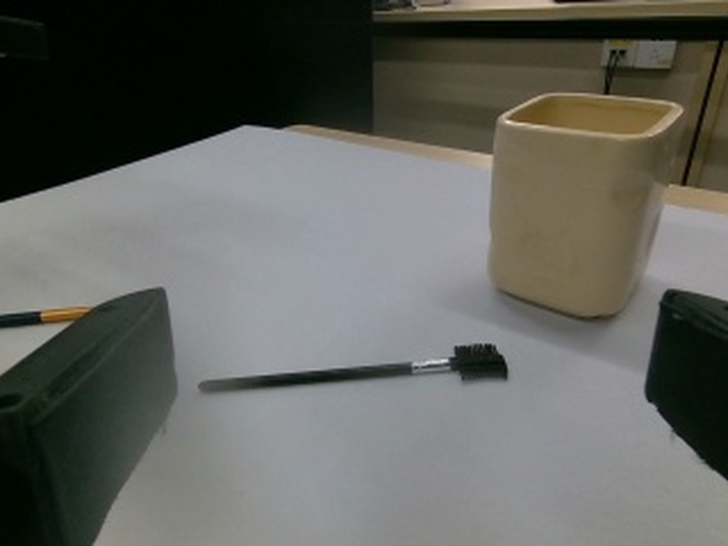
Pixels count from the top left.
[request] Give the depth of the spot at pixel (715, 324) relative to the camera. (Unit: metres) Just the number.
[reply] 0.074
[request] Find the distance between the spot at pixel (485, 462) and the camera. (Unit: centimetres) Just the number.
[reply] 21.1
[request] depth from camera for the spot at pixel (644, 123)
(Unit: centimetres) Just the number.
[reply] 28.2
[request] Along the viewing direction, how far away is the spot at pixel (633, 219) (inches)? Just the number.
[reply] 9.7
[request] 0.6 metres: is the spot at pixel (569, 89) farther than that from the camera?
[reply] yep
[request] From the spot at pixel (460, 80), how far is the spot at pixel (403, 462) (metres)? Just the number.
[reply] 1.620
